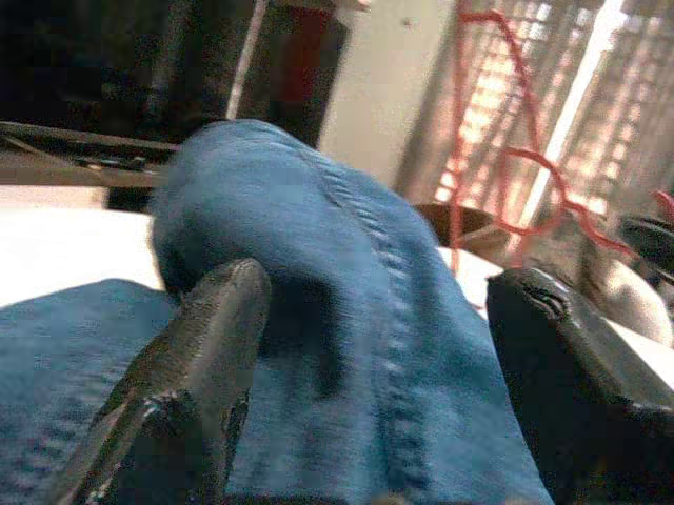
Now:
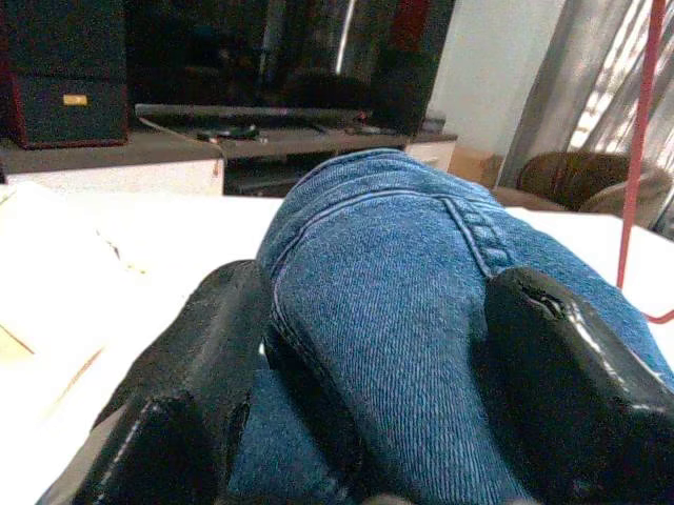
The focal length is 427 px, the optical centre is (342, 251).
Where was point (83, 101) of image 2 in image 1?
out of view
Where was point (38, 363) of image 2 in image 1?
out of view
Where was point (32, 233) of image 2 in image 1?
out of view
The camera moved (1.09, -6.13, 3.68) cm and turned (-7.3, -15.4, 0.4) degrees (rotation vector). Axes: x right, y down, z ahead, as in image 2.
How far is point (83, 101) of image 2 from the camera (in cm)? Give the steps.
Same point in image 1: out of view, so can't triangulate
Depth by eye ≈ 98.9 cm
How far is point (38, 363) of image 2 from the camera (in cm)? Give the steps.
Same point in image 1: out of view, so can't triangulate
Depth by eye ≈ 21.8 cm
